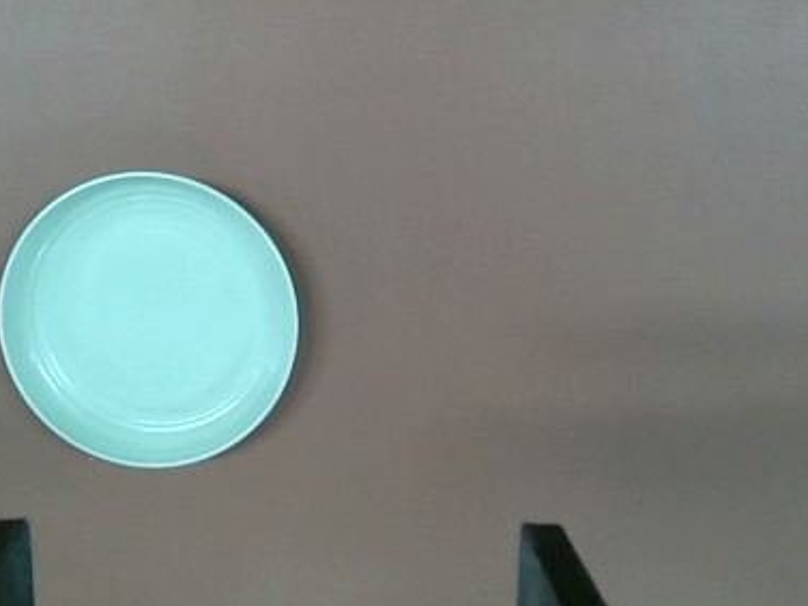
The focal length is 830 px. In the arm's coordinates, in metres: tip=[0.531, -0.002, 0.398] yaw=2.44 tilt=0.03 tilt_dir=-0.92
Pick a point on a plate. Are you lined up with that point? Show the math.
Plate: at (149, 312)
Where the gripper would land: (333, 262)
Gap right in the picture ≈ -0.125 m
Gap up in the picture ≈ -0.032 m
Picture right, in the arm's axes = (cos(yaw), sin(yaw)) = (cos(2.44), sin(2.44)) = (-0.764, 0.645)
Picture up, in the arm's axes = (-sin(yaw), cos(yaw)) = (-0.645, -0.764)
Move = gap right × picture right + gap up × picture up = -0.125 × (-0.764, 0.645) + (-0.032) × (-0.645, -0.764) = (0.116, -0.056) m
New position = tip + move = (0.531, -0.002) + (0.116, -0.056) = (0.647, -0.058) m
Distance to move = √(0.116² + (-0.056)²) = 0.129 m
Lined up (within 0.02 m)? 0.129 ≥ 0.02, so no
